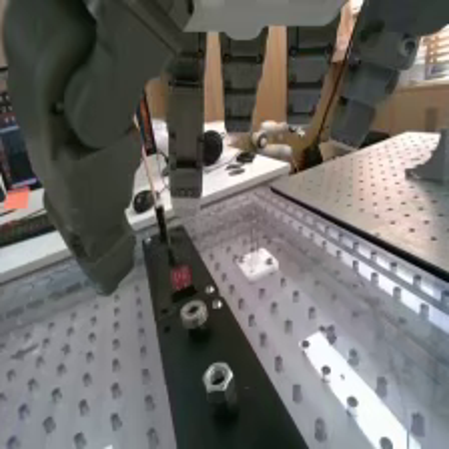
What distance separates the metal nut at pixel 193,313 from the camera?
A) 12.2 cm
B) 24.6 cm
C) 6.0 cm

B

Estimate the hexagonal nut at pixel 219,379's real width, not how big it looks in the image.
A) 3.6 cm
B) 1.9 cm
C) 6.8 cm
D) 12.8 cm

B

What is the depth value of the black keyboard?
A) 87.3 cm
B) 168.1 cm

A

